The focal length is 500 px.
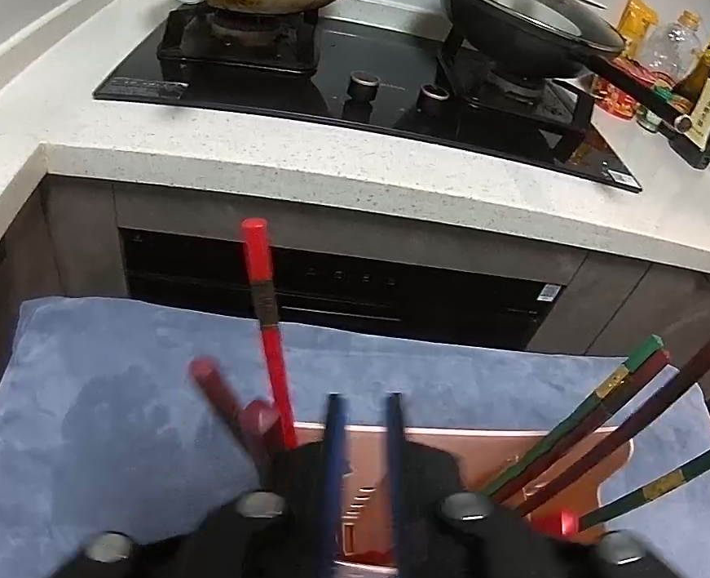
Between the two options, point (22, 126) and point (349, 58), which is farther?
point (349, 58)

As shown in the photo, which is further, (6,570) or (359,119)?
(359,119)

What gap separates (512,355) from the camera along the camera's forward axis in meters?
0.453

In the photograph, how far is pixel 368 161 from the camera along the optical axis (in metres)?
0.525

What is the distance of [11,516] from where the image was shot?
25.6 cm

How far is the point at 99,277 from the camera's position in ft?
1.981

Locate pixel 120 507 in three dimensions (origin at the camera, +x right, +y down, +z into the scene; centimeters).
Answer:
(-15.7, 14.6, 28.7)

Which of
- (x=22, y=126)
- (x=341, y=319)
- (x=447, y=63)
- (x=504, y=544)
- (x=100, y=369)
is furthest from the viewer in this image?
(x=447, y=63)

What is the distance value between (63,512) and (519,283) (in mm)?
580

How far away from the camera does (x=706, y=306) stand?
70.1 centimetres

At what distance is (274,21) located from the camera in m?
0.662

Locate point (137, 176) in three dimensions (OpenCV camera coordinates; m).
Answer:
(-0.227, -0.115, 0.479)

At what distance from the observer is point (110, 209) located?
1.723ft

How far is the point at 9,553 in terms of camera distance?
23.8 cm

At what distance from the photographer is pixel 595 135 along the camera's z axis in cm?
73.1

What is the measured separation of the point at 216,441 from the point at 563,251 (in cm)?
47.6

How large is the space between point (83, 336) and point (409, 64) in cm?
64.8

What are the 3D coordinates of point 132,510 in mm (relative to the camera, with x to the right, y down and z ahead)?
(-149, 148, 288)

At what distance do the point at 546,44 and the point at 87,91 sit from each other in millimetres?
601

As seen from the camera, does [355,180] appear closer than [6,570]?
No

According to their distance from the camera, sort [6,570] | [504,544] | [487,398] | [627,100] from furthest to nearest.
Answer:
[627,100], [487,398], [6,570], [504,544]

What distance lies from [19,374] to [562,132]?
759 mm

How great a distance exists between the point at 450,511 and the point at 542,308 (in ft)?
2.155
